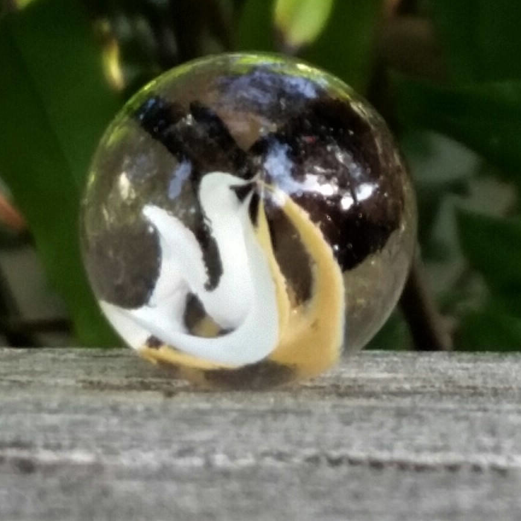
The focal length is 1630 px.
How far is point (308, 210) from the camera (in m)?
0.140
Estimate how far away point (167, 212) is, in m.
0.141
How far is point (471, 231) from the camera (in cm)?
20.2
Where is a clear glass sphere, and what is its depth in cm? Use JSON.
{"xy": [248, 222], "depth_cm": 14.0}
